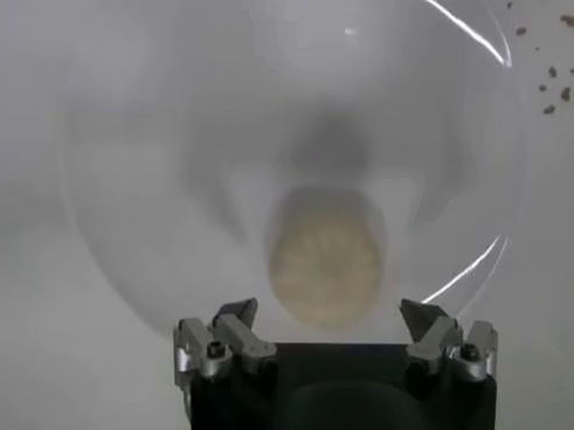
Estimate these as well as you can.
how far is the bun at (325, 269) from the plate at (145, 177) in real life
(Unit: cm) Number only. 14
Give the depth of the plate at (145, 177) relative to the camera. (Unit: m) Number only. 0.27
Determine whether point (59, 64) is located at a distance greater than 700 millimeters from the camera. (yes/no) No
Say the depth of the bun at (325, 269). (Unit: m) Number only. 0.28
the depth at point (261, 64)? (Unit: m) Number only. 0.27
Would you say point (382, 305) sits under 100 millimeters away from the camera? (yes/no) No
